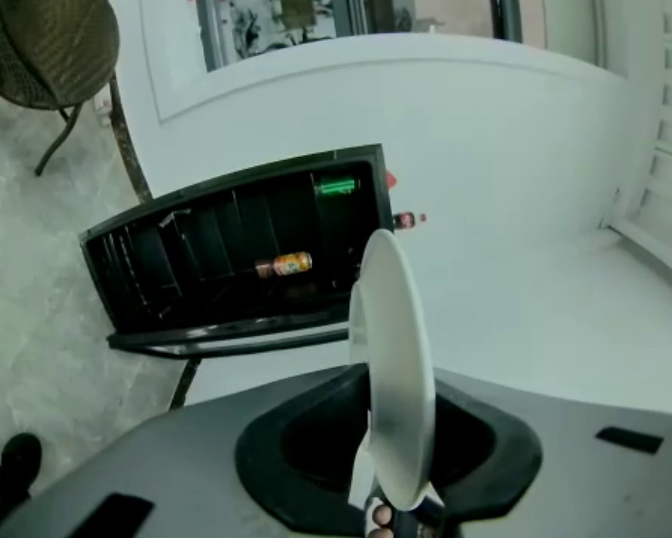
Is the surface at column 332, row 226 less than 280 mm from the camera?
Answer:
No
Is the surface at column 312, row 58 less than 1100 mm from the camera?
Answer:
Yes
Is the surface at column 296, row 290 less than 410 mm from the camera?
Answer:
No
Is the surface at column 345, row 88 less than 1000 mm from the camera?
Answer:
Yes
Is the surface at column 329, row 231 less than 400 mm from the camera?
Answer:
No
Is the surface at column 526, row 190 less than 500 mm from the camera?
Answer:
No
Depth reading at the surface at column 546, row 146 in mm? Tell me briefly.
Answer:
That's 661 mm.
